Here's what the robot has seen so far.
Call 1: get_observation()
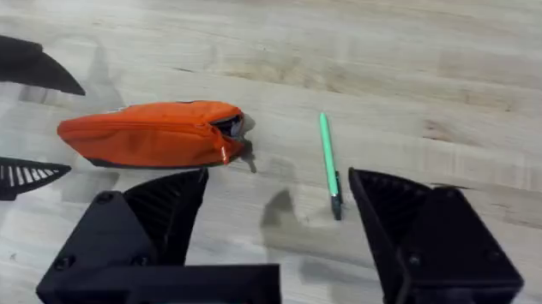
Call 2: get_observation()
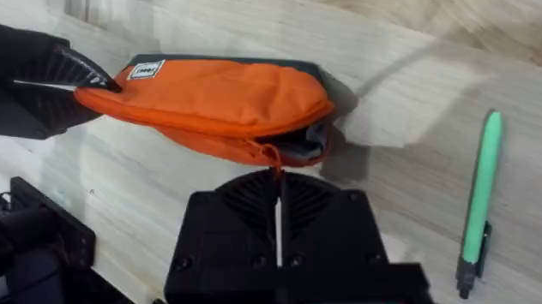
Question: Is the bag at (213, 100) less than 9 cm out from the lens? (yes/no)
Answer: No

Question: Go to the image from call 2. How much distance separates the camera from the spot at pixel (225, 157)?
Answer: Roughly 24.2 cm

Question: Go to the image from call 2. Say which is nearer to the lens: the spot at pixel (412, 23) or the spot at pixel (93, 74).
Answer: The spot at pixel (412, 23)

